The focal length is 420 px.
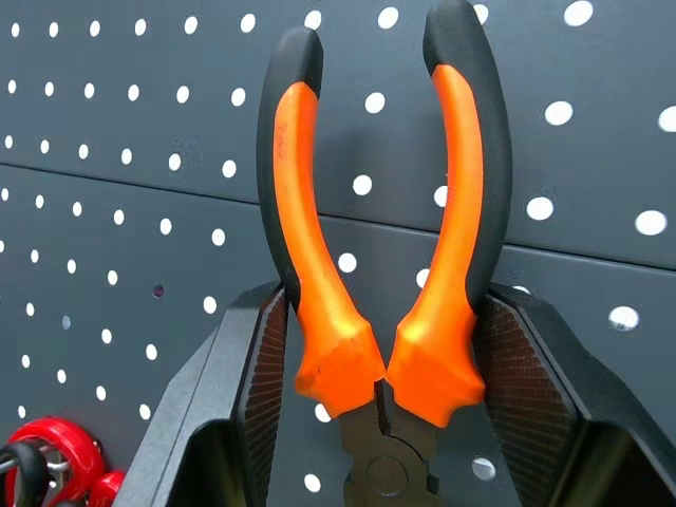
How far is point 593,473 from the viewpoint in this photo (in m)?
0.06

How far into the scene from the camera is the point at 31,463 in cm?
15.5

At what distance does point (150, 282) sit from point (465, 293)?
0.12 metres

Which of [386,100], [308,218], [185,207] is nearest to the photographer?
[308,218]

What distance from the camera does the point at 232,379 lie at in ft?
0.21

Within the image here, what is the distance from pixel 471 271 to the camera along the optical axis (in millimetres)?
80

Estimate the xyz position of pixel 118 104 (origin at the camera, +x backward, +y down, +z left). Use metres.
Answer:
(-0.168, -0.061, 0.087)

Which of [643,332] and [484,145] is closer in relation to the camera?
[484,145]

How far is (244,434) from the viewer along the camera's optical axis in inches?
2.38

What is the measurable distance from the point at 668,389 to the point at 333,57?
0.13 metres

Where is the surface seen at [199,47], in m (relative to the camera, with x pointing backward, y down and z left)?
(-0.153, -0.077, 0.049)

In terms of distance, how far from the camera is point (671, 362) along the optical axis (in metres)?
0.10

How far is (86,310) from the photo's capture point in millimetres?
170

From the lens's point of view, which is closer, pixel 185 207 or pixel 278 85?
pixel 278 85

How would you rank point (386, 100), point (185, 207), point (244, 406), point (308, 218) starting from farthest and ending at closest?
point (185, 207) > point (386, 100) > point (308, 218) > point (244, 406)

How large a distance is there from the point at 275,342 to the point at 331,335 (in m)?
0.01

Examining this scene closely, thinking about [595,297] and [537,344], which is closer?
[537,344]

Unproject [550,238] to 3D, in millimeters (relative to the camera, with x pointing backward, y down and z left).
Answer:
(-110, -4, -58)

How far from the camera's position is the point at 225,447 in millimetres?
60

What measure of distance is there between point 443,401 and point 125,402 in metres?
0.13

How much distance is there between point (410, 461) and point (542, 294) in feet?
0.19

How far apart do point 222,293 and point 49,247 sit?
0.09 meters

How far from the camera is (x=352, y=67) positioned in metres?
0.13
